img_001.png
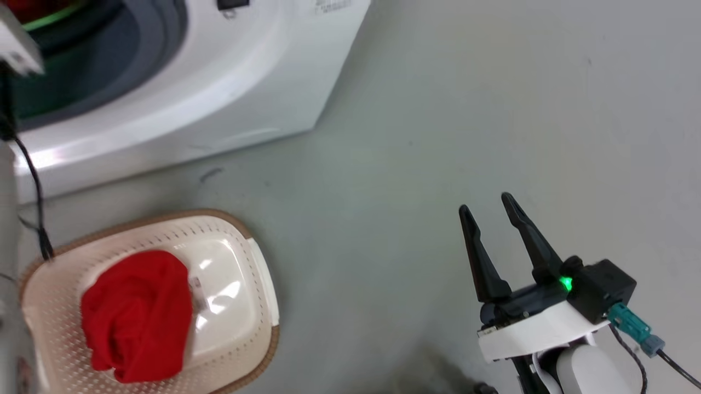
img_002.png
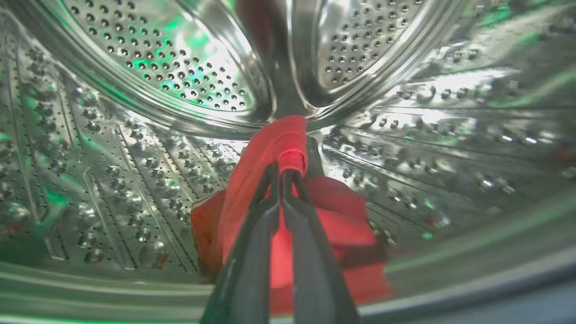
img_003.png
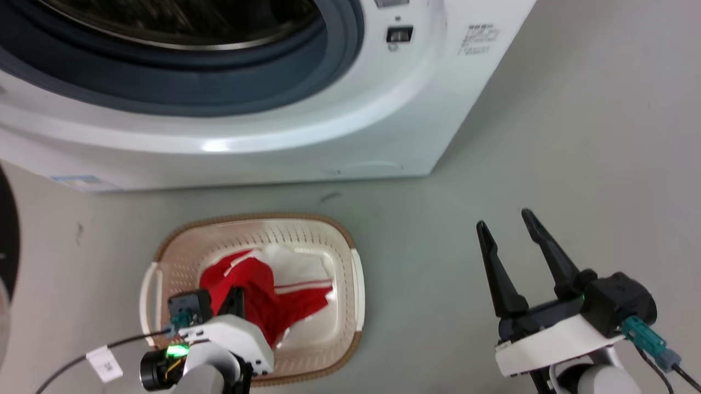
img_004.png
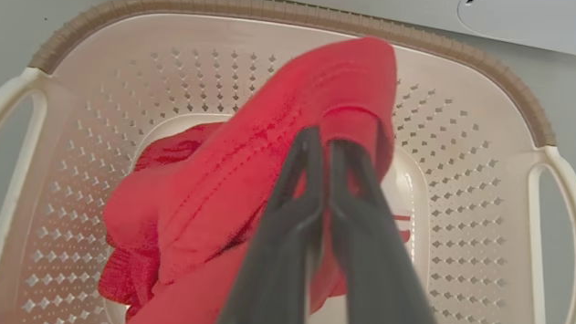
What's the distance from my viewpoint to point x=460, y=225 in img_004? Around 34.0 cm
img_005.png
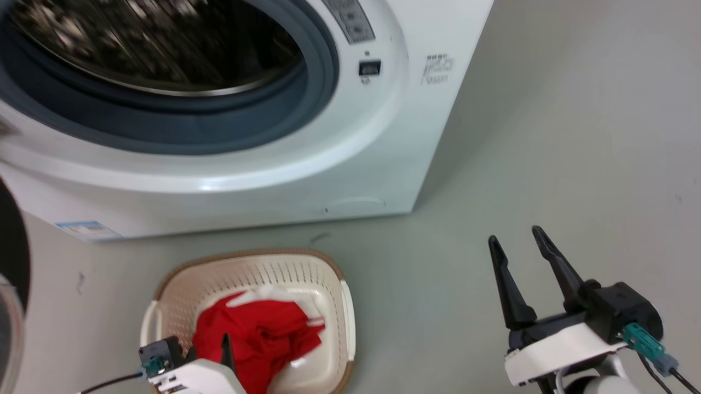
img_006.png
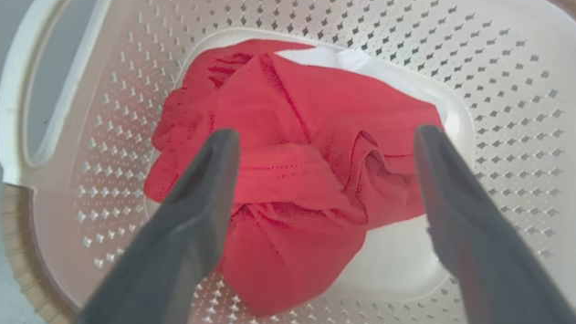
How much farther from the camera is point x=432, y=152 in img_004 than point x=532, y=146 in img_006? 5.8 cm
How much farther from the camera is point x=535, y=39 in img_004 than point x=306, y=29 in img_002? 9.6 cm
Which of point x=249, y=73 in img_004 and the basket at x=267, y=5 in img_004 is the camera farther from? Point x=249, y=73 in img_004
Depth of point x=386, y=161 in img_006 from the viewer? Around 26.0 cm
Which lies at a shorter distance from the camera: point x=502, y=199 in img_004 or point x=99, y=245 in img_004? Point x=502, y=199 in img_004
